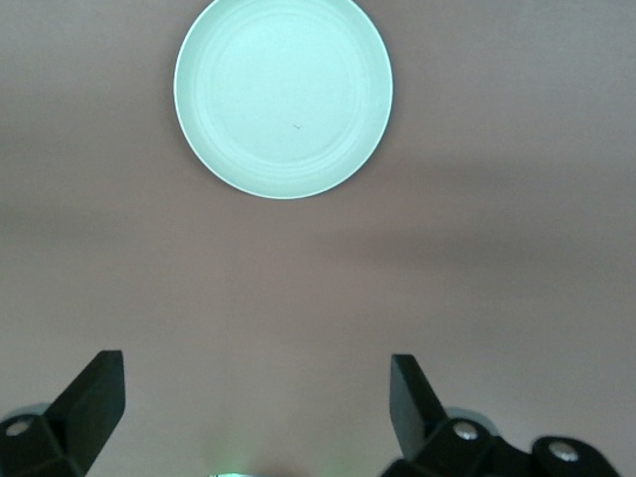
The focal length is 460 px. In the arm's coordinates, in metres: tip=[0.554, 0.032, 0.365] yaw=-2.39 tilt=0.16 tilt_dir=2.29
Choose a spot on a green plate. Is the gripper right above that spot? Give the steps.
Green plate: pixel (284, 75)
Going straight down, the gripper lands at: (279, 165)
Gap right in the image ≈ 0.005 m
Gap up in the image ≈ 0.096 m
Image right, in the arm's axes = (cos(yaw), sin(yaw)) = (cos(-2.39), sin(-2.39)) = (-0.731, -0.683)
Image up, in the arm's axes = (-sin(yaw), cos(yaw)) = (0.683, -0.731)
Move = gap right × image right + gap up × image up = 0.005 × (-0.731, -0.683) + 0.096 × (0.683, -0.731) = (0.062, -0.074) m
Target = tip + move = (0.554, 0.032) + (0.062, -0.074) = (0.616, -0.042) m
Length of the move = √(0.062² + (-0.074)²) = 0.097 m
Lined up (within 0.02 m)? 0.097 ≥ 0.02, so no
